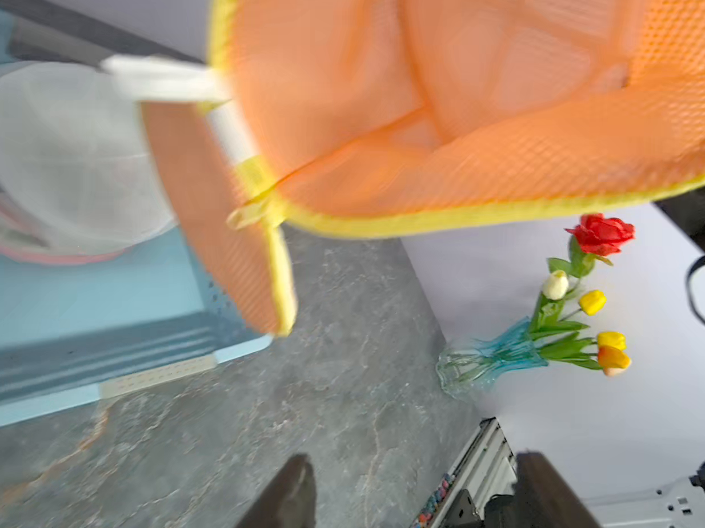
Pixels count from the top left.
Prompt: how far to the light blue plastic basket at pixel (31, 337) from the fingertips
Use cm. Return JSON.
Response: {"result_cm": 35.4}

